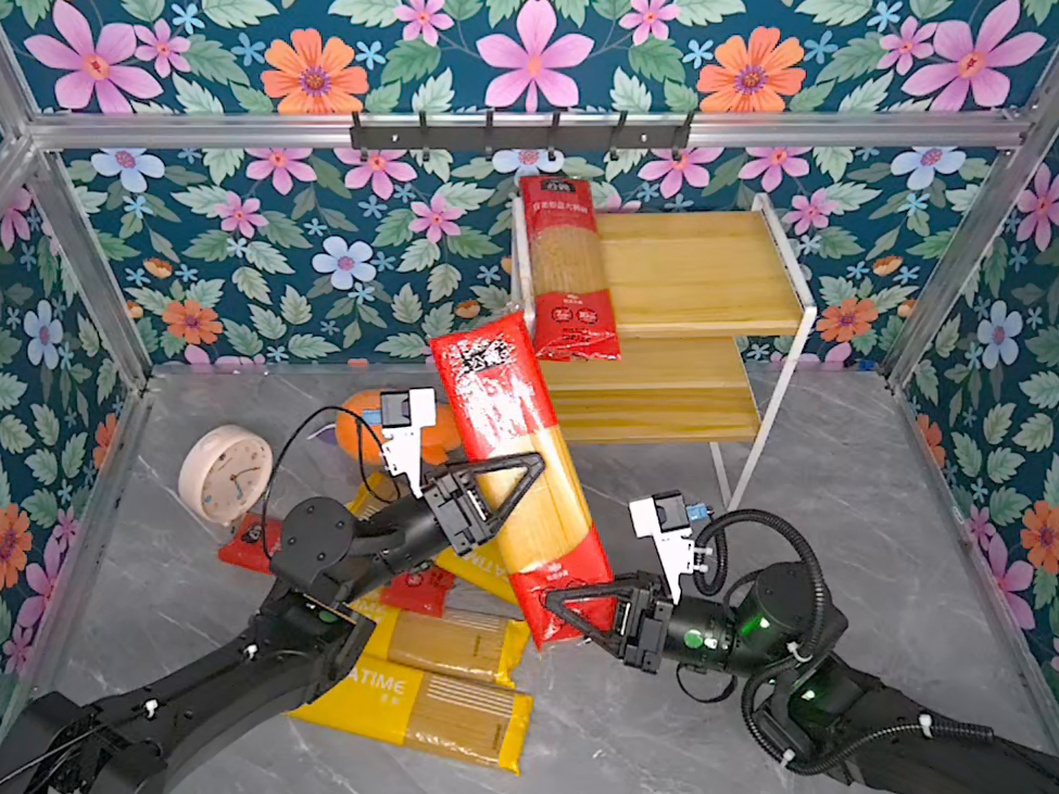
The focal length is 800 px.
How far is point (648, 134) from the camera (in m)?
0.93
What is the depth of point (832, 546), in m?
1.03
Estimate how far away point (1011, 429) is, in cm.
101.7
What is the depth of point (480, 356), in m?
0.68
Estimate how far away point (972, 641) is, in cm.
93.5
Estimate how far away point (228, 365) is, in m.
1.26
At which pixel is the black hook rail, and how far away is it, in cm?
(421, 140), 93.3 cm
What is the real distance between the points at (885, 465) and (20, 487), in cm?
115.2
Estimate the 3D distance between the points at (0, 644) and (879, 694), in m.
0.94
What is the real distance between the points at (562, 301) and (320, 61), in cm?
40.6
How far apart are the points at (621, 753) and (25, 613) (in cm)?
74.6
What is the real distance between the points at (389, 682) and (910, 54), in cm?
92.1
